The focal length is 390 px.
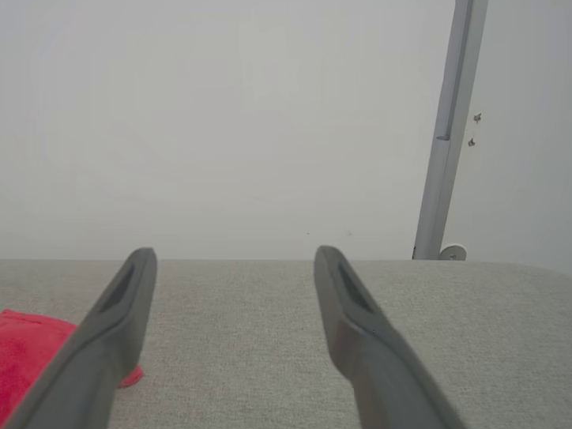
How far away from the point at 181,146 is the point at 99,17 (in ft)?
0.664

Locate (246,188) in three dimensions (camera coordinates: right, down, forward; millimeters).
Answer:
(-59, -39, 589)

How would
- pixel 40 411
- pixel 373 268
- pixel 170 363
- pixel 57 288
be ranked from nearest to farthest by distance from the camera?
1. pixel 40 411
2. pixel 170 363
3. pixel 57 288
4. pixel 373 268

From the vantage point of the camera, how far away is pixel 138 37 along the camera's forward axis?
482 mm

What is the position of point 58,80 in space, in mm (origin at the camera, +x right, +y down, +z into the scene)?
(-317, -186, 495)

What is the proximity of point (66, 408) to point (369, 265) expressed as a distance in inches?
16.83

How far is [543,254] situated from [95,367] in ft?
2.639

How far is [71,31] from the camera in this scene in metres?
0.470

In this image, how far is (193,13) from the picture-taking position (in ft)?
1.566

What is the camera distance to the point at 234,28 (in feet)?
1.609

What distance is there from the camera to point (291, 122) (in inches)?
21.74

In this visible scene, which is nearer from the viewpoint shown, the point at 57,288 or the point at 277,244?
the point at 57,288

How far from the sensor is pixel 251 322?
14.23 inches

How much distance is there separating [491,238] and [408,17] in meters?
0.397

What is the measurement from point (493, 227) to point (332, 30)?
1.399 feet

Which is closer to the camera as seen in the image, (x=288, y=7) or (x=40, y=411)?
(x=40, y=411)

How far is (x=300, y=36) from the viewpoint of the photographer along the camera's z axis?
19.81 inches

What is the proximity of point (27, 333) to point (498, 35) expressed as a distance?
648 mm

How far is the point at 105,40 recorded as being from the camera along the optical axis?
0.480 meters

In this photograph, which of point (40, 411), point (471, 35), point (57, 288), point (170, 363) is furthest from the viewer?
point (471, 35)

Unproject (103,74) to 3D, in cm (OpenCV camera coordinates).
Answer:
(-24.9, -19.3, 49.8)

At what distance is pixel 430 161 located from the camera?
63.2 centimetres
